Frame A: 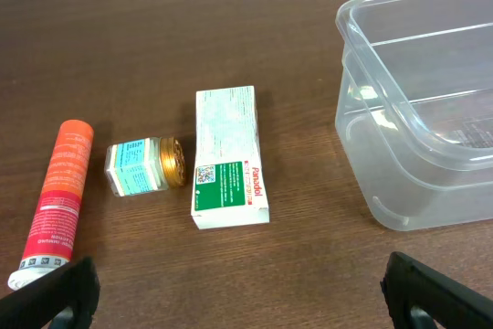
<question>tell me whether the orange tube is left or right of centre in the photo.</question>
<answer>left</answer>
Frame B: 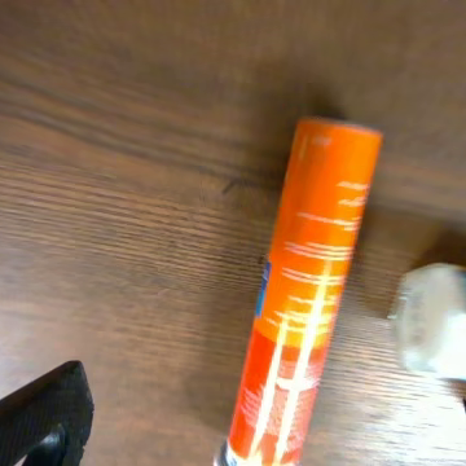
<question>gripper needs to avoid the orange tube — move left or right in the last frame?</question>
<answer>left</answer>
